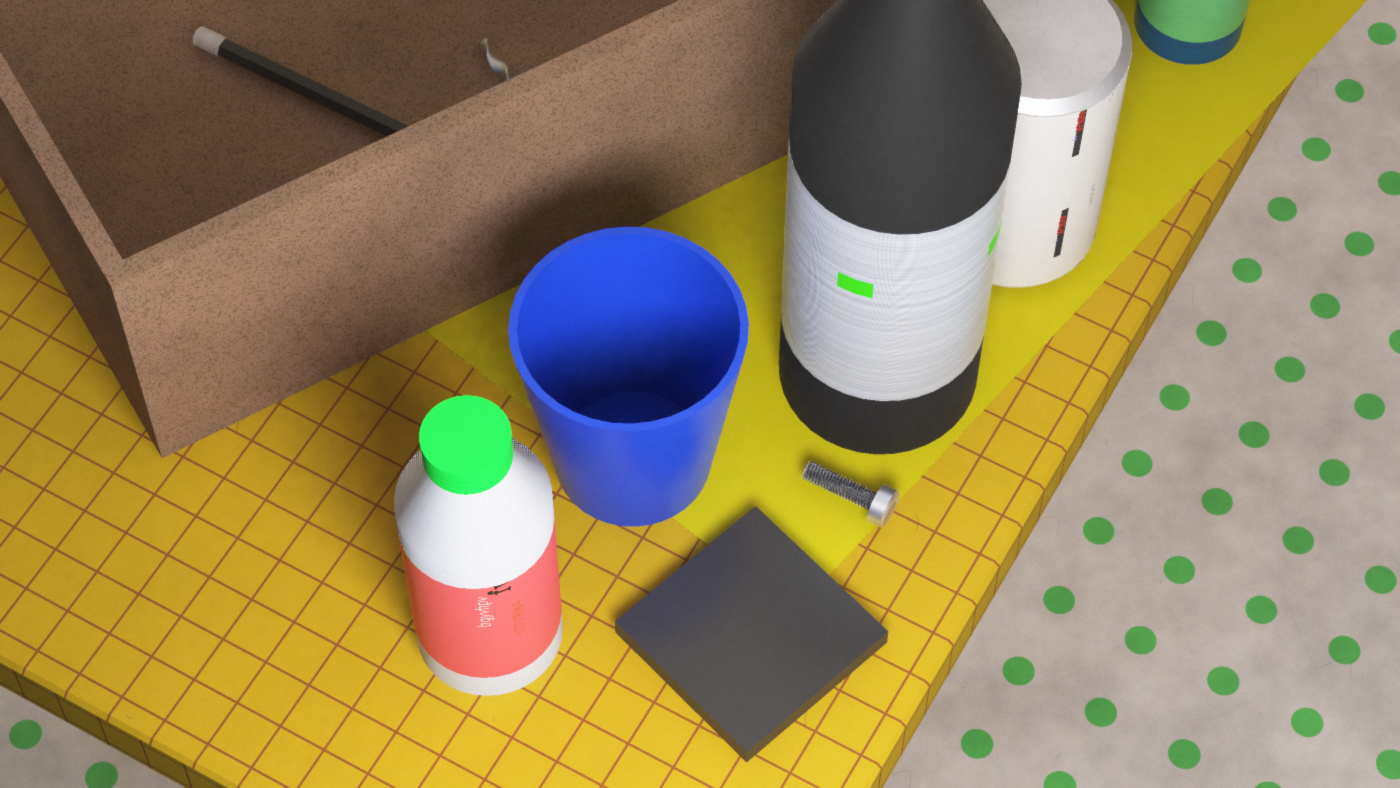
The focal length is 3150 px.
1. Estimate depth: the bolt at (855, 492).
1.163 m
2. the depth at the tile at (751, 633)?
1.135 m
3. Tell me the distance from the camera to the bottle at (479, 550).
1.044 m
